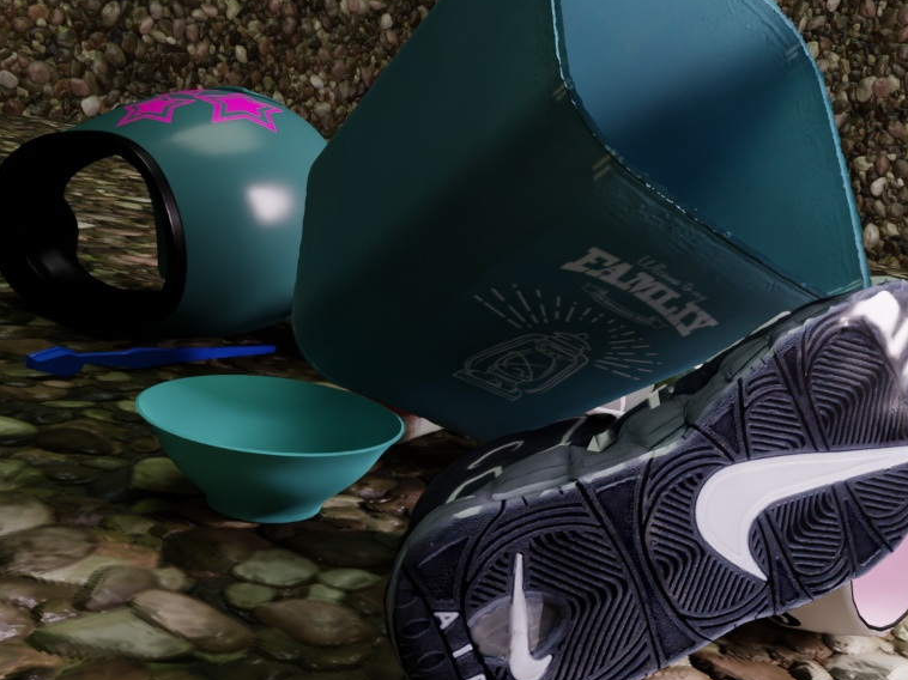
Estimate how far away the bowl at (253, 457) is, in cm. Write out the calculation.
Edge pixels: (138, 413), (405, 427)
Actual size parallel to the image plane ≈ 12.8 cm
Size in the image = √((405 − 138)² + (427 − 413)²) = 267 px
Focal length ≈ 1100 px
Depth = focal length × actual size / size in the image = 1100 × 12.8 / 267 = 52.7 cm
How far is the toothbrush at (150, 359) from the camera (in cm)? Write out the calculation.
Edge pixels: (26, 356), (273, 353)
Actual size parallel to the image plane ≈ 16.3 cm
Size in the image = √((273 − 26)² + (356 − 353)²) = 247 px
Depth = focal length × actual size / size in the image = 1100 × 16.3 / 247 = 72.6 cm
